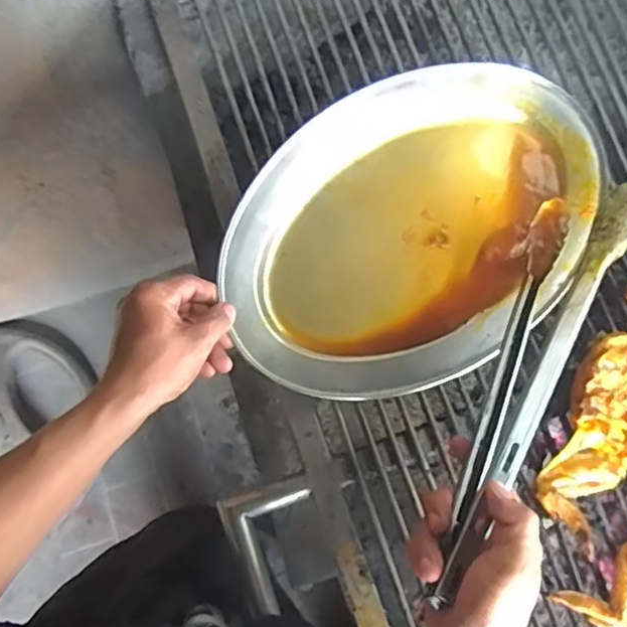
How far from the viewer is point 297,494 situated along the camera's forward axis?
1.726ft

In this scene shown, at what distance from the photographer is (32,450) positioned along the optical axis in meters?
0.399

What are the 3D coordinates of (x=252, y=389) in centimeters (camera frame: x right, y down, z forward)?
(-6.6, 8.2, 65.1)

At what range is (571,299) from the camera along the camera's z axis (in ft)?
1.553

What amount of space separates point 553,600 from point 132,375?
38.4 centimetres

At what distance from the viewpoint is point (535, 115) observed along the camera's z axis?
611mm

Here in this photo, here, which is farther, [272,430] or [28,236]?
[28,236]

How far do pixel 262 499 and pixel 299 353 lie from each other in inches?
5.12

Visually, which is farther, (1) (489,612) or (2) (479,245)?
(2) (479,245)

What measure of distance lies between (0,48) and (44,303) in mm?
729

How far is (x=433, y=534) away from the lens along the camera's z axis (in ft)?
1.465

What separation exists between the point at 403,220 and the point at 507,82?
0.168 m

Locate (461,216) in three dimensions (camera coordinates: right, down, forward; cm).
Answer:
(13.6, -8.8, 58.9)

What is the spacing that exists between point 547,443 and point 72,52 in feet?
2.139

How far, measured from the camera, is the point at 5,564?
380 millimetres

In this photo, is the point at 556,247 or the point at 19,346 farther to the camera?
the point at 19,346

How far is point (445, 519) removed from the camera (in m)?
0.448

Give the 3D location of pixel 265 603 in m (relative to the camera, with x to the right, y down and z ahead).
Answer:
(-0.039, 0.235, 0.490)

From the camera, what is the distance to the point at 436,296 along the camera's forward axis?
0.579 metres

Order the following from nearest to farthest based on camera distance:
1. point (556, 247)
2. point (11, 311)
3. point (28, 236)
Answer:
point (556, 247) < point (28, 236) < point (11, 311)

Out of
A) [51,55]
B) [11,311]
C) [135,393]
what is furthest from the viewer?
[11,311]

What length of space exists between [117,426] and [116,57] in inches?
19.52

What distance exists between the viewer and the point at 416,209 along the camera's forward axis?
584 millimetres
